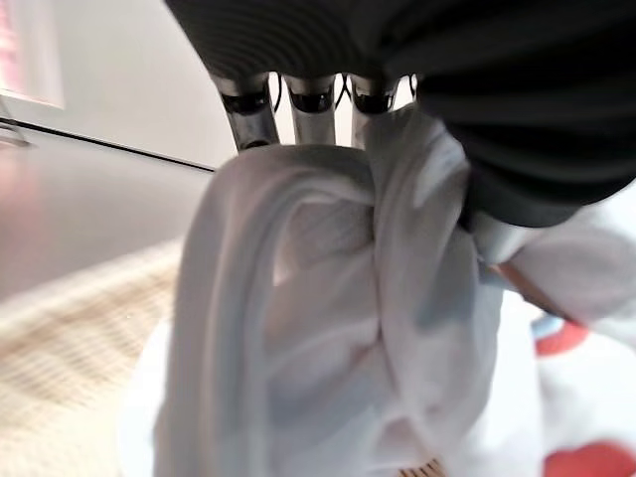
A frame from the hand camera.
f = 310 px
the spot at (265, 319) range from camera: 4 inches
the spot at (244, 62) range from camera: 3 inches
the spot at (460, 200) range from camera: 3 inches
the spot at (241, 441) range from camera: 3 inches
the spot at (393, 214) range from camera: 3 inches
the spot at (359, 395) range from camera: 4 inches
